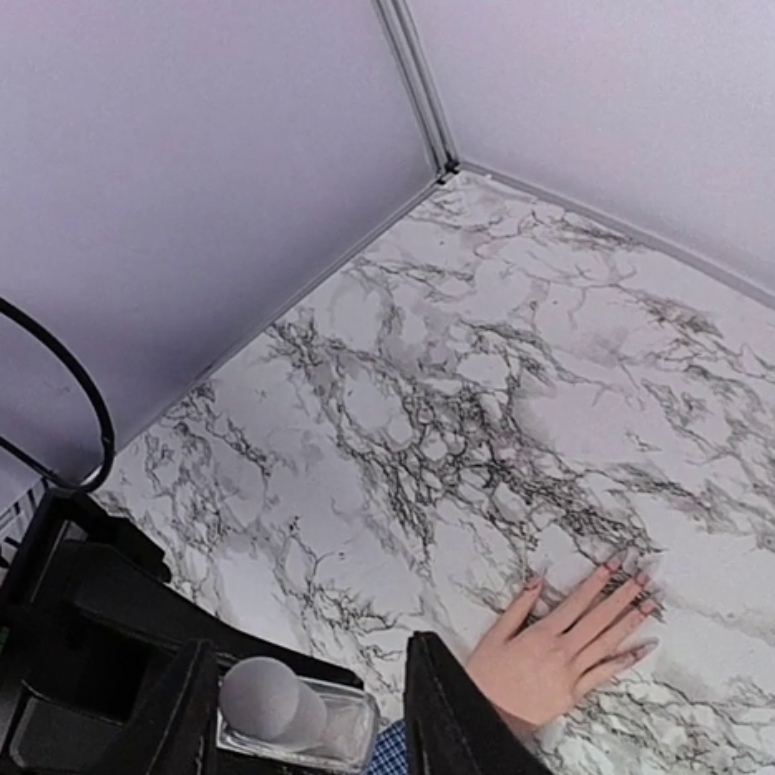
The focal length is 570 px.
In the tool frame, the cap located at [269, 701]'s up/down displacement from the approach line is 19 mm down.
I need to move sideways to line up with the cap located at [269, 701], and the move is 8 mm left.
